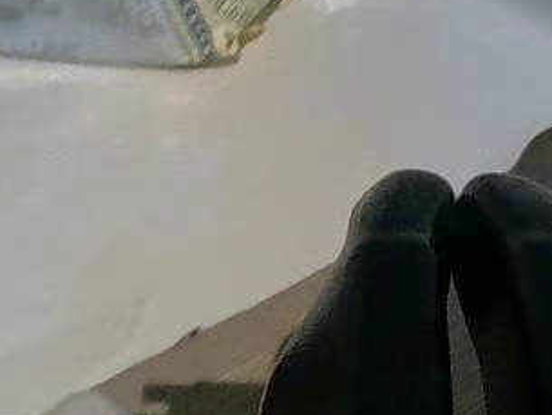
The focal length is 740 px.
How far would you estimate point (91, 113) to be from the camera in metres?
0.257

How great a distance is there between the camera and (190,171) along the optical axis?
22.0 centimetres

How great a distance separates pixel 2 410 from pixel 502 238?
0.428 ft

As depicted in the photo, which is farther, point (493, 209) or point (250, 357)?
point (250, 357)

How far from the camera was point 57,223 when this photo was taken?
217 millimetres

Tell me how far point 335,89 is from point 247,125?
0.100 ft

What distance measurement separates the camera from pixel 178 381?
0.165 m

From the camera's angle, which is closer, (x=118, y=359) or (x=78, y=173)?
(x=118, y=359)

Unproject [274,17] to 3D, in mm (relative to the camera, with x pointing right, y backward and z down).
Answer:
(0, -277, -72)

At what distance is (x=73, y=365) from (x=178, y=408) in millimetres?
31

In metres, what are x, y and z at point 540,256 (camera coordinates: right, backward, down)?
(0.027, -0.073, 0.005)

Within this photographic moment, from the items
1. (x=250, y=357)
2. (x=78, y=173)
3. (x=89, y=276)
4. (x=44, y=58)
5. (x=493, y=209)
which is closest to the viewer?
(x=493, y=209)

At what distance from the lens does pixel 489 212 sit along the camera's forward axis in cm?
8.6

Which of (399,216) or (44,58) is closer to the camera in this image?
(399,216)

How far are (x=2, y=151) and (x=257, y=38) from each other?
0.302 ft

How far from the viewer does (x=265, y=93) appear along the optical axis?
0.242 metres

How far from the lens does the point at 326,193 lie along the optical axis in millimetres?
197

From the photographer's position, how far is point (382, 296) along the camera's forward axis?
0.072 meters

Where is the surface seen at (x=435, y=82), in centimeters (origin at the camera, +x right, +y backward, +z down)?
(4.9, -22.2, -3.8)

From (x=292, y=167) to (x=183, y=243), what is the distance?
0.037 m

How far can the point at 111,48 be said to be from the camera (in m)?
0.268

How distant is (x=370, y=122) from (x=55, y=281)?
9.5 centimetres

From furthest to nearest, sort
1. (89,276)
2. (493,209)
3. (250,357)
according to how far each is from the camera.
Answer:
1. (89,276)
2. (250,357)
3. (493,209)
